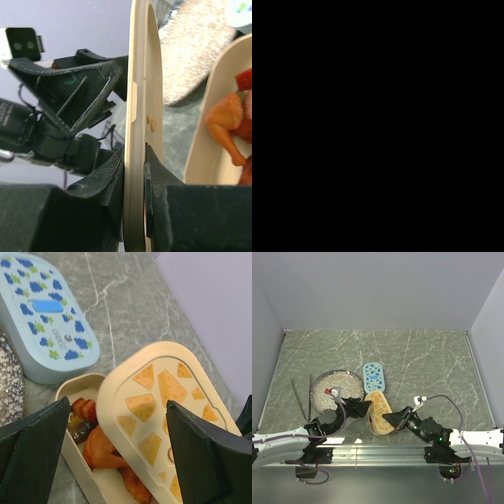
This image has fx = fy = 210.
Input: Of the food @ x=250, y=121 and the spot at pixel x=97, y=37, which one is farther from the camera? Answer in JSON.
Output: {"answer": "spot at pixel x=97, y=37"}
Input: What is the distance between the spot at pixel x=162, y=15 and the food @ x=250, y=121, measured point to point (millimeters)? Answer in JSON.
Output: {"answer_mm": 491}
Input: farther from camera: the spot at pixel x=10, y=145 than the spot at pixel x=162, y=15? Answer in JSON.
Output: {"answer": false}
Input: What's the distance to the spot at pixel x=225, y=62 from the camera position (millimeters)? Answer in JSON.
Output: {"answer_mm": 222}
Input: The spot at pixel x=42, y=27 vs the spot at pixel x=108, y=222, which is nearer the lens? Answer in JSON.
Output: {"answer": "spot at pixel x=108, y=222"}
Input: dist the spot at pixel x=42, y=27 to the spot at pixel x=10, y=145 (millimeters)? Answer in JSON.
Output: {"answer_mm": 495}
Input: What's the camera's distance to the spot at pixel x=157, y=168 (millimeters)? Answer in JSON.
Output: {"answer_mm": 98}
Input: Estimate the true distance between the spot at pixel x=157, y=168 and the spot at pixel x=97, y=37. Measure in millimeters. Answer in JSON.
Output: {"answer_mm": 684}
